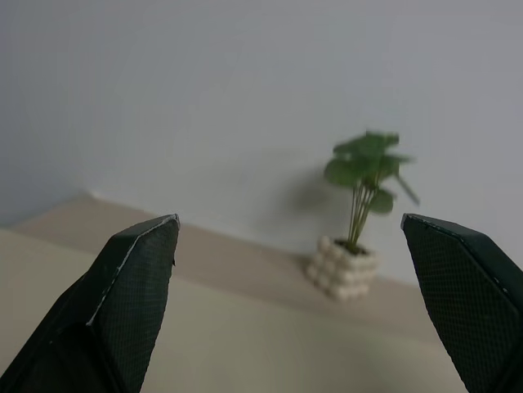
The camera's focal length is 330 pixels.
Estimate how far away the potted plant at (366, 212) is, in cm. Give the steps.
True size ≈ 26.6 cm
Edges: (351, 297), (381, 132)
Size in pixels = √((381 − 351)² + (297 − 132)²) = 168 px
Distance from the camera = focal length × true size ÷ size in pixels = 330 × 26.6 ÷ 168 = 52.2 cm
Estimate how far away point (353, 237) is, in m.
0.55
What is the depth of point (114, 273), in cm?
6.3
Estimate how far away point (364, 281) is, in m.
0.54
